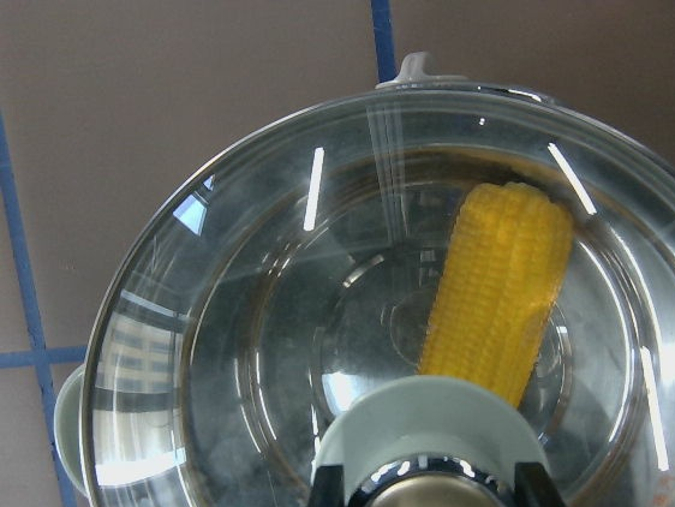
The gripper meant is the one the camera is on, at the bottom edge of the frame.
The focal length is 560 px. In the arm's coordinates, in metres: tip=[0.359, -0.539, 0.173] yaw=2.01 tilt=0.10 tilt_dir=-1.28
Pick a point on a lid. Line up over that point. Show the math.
Lid: at (217, 359)
Where the gripper would land: (429, 493)
Gap right in the picture ~ -0.093 m
Gap up in the picture ~ 0.024 m
Picture right, in the arm's axes = (cos(yaw), sin(yaw)) = (cos(2.01), sin(2.01)) = (-0.425, 0.905)
Picture up, in the arm's axes = (-sin(yaw), cos(yaw)) = (-0.905, -0.425)
Move = gap right * picture right + gap up * picture up = -0.093 * (-0.425, 0.905) + 0.024 * (-0.905, -0.425) = (0.018, -0.094) m
Target = tip + move = (0.359, -0.539) + (0.018, -0.094) = (0.377, -0.633) m
Length of the move = sqrt(0.018**2 + (-0.094)**2) = 0.096 m
Lined up to begin with (within 0.02 m)? 0.096 >= 0.02, so no
